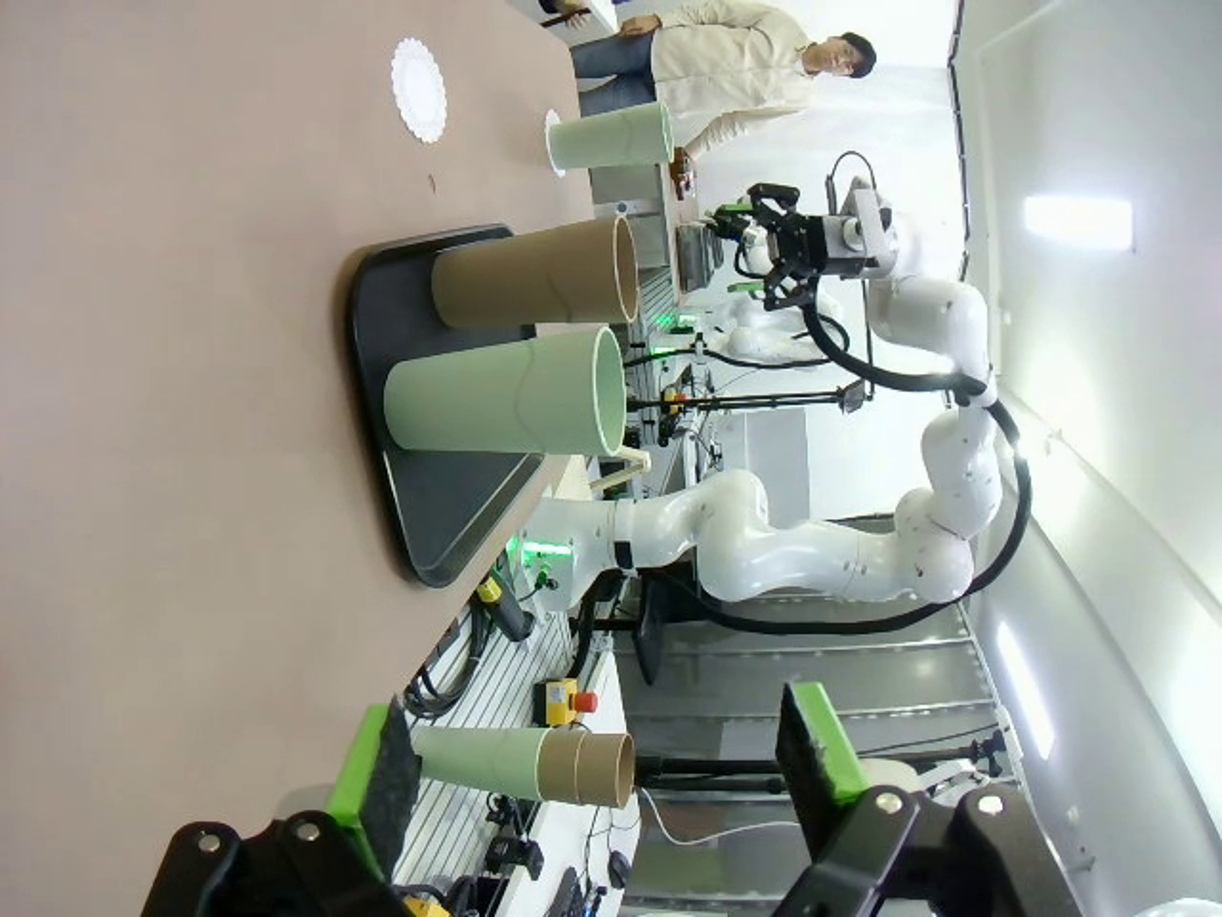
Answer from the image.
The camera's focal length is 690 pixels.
Query: In the real world, how wide is the mint cup at x=548, y=392 in centimeters?
Result: Roughly 7 cm.
Query: Please compare the mint cup at x=548, y=392 and the black tray and say which is nearer to the camera.
Result: The mint cup.
Query: I need the actual distance from the mint cup at x=548, y=392 to the black tray at x=447, y=497, not the on-screen one. Report lengths in centimeters.
Result: Roughly 22 cm.
